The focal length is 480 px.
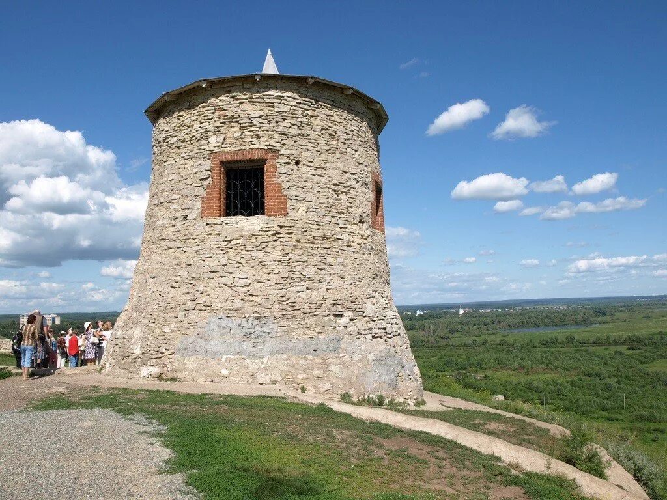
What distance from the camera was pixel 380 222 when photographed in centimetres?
1274

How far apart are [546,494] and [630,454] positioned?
5003 mm

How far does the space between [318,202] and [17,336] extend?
819cm

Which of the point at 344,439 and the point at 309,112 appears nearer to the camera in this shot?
the point at 344,439

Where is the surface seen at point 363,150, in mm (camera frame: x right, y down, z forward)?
(762, -2514, 12023)

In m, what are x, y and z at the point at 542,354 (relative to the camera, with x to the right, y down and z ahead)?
(29.28, 14.66, 67.06)

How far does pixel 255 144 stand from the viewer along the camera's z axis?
1073cm

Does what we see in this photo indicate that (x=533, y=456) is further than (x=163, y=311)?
No

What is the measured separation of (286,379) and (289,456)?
425 cm

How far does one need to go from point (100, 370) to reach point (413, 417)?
7832 millimetres

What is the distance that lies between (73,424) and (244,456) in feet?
8.86

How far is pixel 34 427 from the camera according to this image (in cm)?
632

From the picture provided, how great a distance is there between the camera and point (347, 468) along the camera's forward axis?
18.5 feet

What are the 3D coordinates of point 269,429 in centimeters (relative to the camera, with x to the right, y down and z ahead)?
(-90, 251, 668)

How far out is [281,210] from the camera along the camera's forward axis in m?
10.6

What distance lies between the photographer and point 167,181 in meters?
11.5

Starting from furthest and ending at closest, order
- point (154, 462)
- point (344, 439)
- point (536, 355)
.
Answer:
1. point (536, 355)
2. point (344, 439)
3. point (154, 462)

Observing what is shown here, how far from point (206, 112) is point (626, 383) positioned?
52.4 m

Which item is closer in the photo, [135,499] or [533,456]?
[135,499]

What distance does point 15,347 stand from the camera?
12.0m

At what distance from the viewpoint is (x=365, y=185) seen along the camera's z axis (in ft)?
39.1

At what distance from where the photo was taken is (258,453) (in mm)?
5598

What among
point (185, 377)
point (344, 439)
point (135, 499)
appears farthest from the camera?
point (185, 377)
